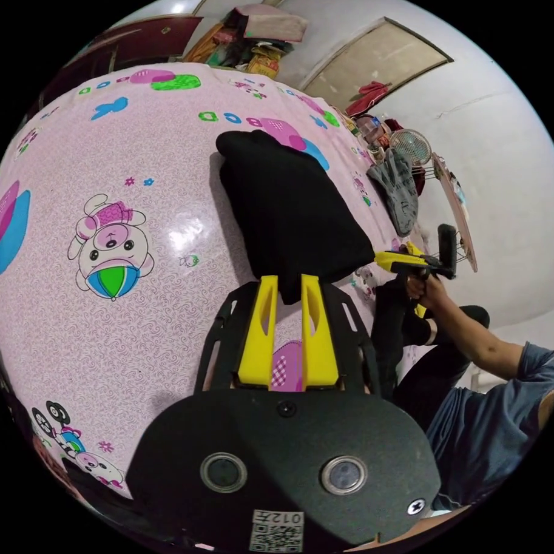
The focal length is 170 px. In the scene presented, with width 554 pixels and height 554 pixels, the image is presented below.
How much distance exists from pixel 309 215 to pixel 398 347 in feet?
1.385

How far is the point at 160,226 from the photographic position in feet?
0.690

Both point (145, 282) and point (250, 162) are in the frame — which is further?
point (250, 162)

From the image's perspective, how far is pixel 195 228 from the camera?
0.787 feet

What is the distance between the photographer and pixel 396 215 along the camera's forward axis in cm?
73.7

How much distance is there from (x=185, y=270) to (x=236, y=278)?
0.254 ft

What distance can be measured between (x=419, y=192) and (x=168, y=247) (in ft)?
5.867

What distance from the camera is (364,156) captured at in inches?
31.35

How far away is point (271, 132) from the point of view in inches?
15.13

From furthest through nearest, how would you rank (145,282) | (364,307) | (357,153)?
(357,153) > (364,307) > (145,282)

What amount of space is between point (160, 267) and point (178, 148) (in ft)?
0.767

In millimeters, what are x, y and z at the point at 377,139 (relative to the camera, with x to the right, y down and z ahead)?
(733, -1020, 871)

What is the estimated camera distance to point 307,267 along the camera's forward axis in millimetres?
229

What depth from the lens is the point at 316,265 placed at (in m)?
0.239

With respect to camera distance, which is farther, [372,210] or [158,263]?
[372,210]

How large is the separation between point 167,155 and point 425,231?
2081 mm

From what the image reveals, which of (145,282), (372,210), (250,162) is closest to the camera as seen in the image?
(145,282)

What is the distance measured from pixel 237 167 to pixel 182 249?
0.496 feet

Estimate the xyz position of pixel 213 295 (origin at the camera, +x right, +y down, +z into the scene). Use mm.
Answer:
(-92, 27, 239)

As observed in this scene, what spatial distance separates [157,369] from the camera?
0.574 feet

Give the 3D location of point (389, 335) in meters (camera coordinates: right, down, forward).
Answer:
(0.309, 0.162, 0.392)

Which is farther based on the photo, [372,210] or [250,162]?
[372,210]

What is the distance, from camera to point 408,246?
0.682 meters
